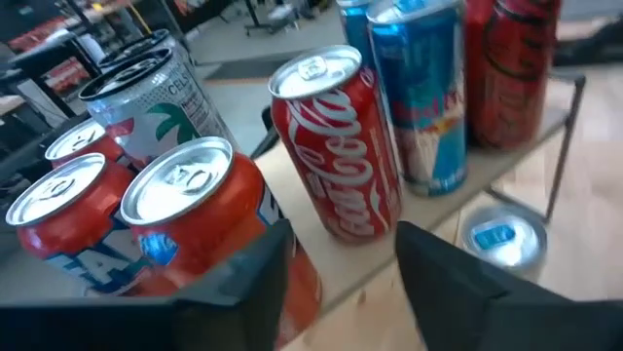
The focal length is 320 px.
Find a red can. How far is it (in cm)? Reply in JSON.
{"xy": [329, 120], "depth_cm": 16.0}
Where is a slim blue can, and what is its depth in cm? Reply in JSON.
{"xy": [416, 37], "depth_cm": 16.5}
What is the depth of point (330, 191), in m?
0.193
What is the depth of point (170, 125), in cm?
16.9
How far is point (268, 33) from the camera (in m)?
3.945
